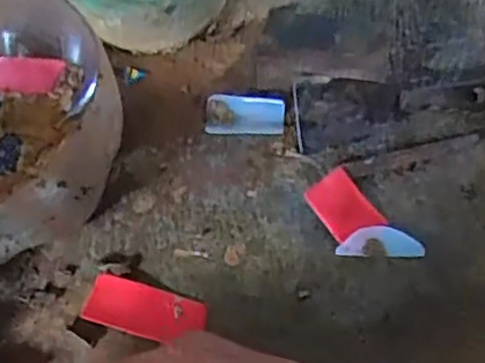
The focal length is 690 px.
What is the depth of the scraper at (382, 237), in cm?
62.9
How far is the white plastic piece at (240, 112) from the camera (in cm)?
68.4
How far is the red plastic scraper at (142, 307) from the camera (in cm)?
61.5
